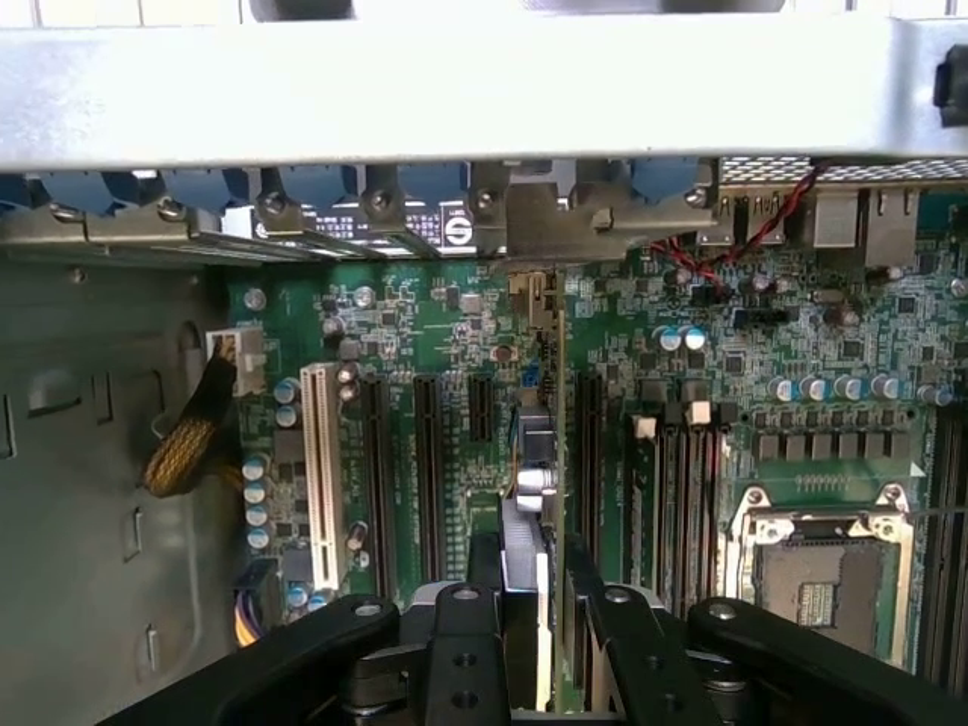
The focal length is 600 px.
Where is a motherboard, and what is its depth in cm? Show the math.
Pixel: (753, 427)
Opposite edges: (246, 478), (950, 429)
Size in the image = sqrt((950 - 246)^2 + (478 - 429)^2) = 706 px
Real size ≈ 27.5 cm
Depth = focal length * real size / size in the image = 600 * 27.5 / 706 = 23.4 cm
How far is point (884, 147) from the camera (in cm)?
7.4
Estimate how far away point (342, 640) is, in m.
0.092
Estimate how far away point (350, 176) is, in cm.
10.5
